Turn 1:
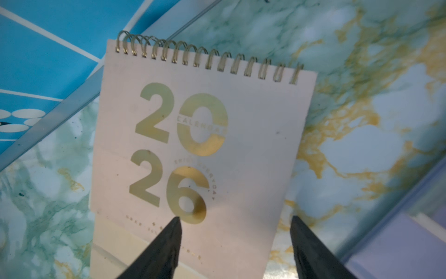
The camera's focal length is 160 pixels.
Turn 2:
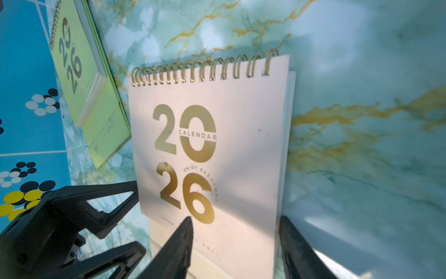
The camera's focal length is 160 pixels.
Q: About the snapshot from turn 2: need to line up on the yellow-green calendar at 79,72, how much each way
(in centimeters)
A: 21.9 centimetres left, then 6.5 centimetres up
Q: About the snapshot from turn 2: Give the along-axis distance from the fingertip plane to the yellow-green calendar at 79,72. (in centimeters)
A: 17.2 centimetres
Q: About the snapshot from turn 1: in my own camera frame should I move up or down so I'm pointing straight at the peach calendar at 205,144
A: up
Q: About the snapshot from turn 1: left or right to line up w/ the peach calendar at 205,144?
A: left
